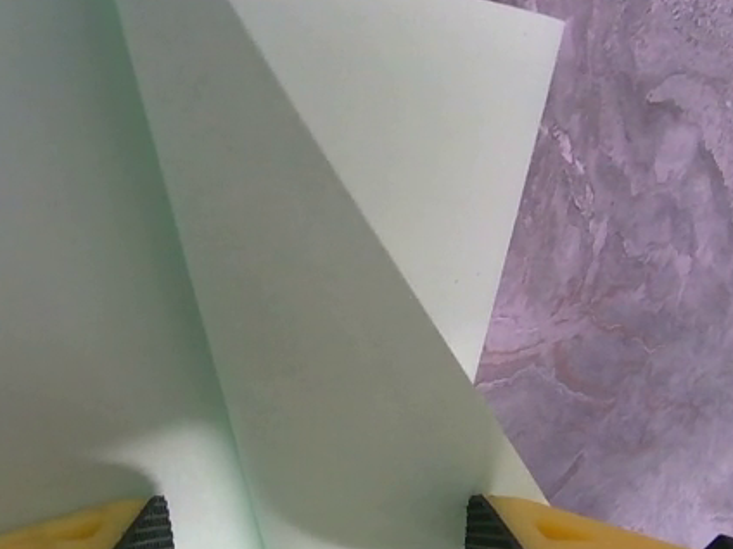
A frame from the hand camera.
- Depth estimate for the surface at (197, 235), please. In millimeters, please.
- 78 mm
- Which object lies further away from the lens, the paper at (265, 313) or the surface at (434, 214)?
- The surface at (434, 214)
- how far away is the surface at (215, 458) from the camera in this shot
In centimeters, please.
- 9.5 cm
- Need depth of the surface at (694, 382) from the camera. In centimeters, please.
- 25.3 cm
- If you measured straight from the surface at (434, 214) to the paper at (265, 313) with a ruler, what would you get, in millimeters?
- 41 mm
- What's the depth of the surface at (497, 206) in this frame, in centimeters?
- 12.8 cm
